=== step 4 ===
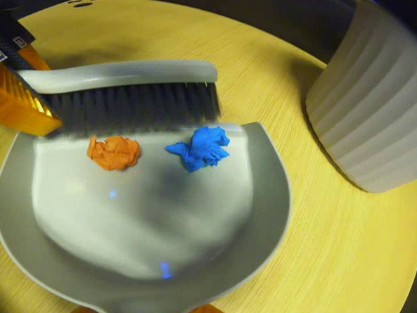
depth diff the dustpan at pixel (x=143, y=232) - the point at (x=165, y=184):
-2.3 cm
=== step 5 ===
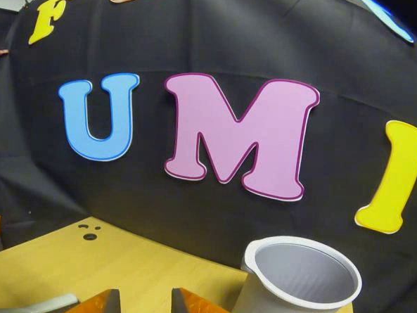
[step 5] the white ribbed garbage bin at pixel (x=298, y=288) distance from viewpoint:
41.8 cm
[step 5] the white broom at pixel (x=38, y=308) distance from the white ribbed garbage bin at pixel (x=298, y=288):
58.2 cm
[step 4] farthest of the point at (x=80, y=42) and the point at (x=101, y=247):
the point at (x=80, y=42)
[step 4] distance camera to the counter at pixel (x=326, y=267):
18.3 cm
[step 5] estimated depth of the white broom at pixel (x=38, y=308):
24.2 cm
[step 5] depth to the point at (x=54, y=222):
78.6 cm
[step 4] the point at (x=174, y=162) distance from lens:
18.1 cm
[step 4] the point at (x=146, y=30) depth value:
33.8 cm
